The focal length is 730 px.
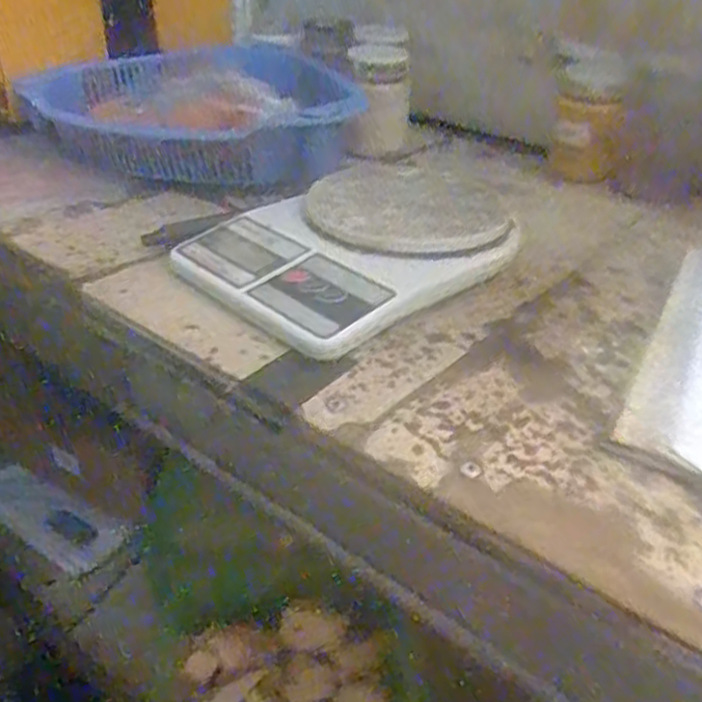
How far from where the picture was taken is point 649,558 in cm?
27.7

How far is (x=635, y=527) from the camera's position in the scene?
291 millimetres

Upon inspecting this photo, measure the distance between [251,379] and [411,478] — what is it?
103 millimetres

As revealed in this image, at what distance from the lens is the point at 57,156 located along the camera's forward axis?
644 mm

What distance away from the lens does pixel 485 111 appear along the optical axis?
69.7cm

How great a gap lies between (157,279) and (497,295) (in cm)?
21.2

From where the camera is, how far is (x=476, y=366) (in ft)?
1.258

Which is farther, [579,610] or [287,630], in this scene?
[287,630]

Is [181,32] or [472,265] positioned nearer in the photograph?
[472,265]

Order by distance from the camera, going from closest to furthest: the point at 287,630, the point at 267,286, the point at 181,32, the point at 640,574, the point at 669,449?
the point at 640,574 < the point at 669,449 < the point at 267,286 < the point at 287,630 < the point at 181,32

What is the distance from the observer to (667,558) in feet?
0.910

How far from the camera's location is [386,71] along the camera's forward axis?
586mm

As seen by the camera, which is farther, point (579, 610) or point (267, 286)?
point (267, 286)

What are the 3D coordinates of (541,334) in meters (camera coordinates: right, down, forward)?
(0.108, -0.010, 0.412)

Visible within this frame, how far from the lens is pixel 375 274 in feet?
1.374

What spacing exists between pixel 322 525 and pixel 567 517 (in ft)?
0.396

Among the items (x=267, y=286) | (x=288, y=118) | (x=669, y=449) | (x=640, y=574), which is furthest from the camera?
(x=288, y=118)

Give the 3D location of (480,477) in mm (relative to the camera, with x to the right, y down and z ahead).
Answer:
(55, 54, 310)

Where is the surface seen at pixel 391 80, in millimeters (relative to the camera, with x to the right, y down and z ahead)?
(33, -221, 595)

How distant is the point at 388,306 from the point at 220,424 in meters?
0.115

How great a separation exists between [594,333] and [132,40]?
2.393 feet

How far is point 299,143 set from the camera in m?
0.568

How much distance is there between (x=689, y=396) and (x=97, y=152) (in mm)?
478
